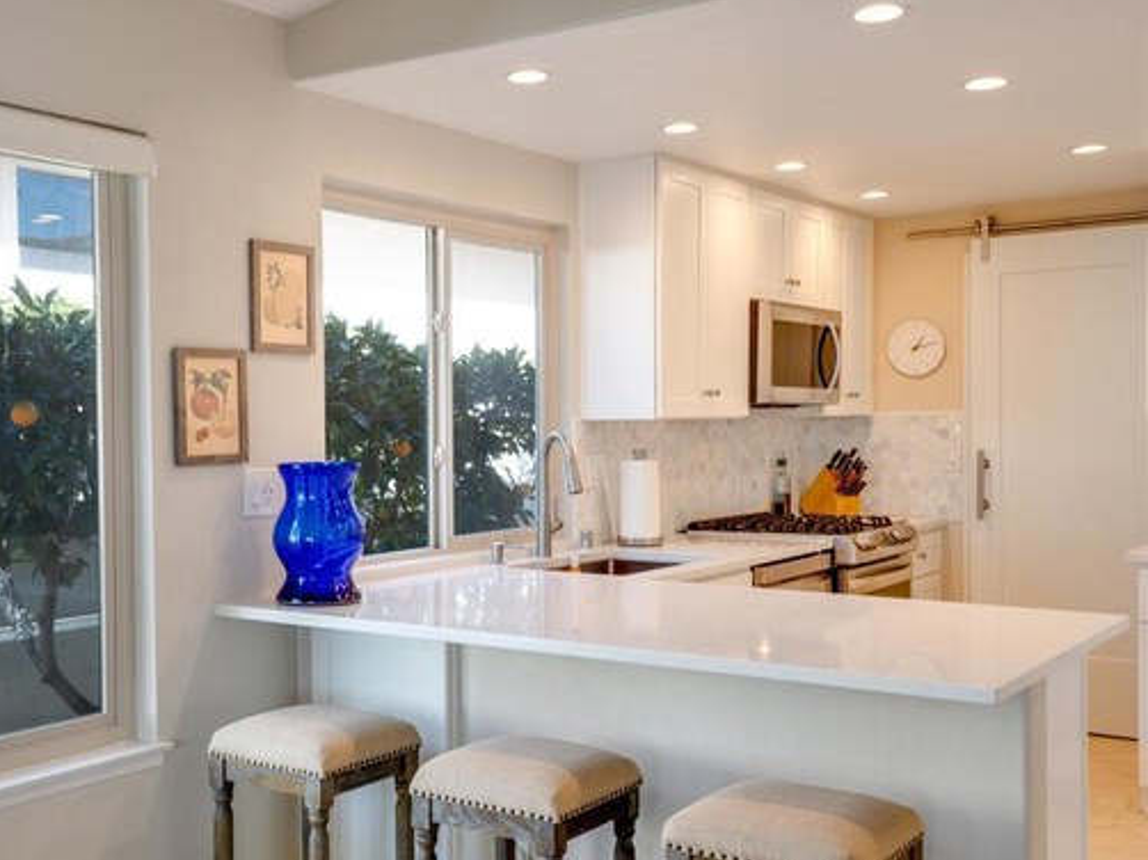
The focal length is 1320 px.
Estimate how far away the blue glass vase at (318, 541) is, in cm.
326.4
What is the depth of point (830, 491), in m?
6.021
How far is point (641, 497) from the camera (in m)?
4.793
